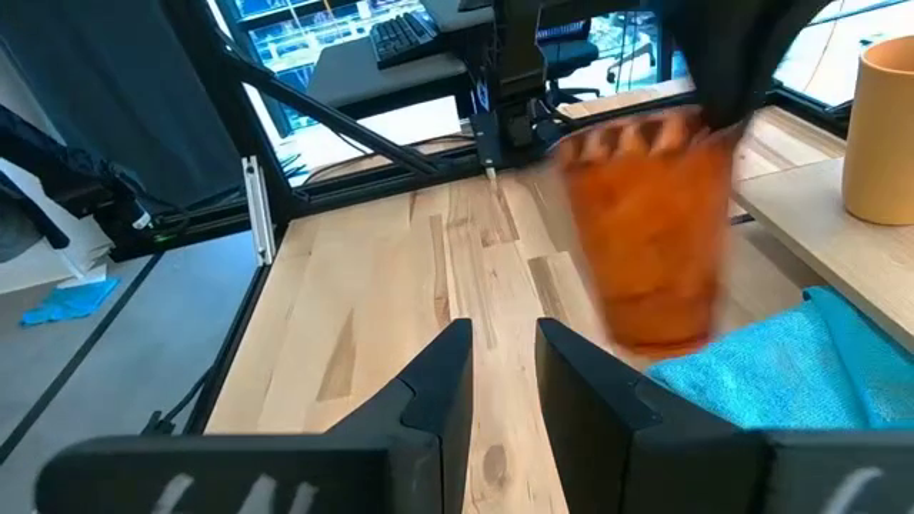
1. Please give the three-axis offset from the jaws to the blue cloth @ (810,370). (Unit: cm)
The end effector reaches the blue cloth @ (810,370) with its fingertips after moving 22.3 centimeters right, 12.5 centimeters down and 17.1 centimeters forward.
2. distance gripper fingertips→the mustard-tan tumbler @ (877,186)? (Unit: cm)
The distance separating the mustard-tan tumbler @ (877,186) from the fingertips is 39.4 centimeters.
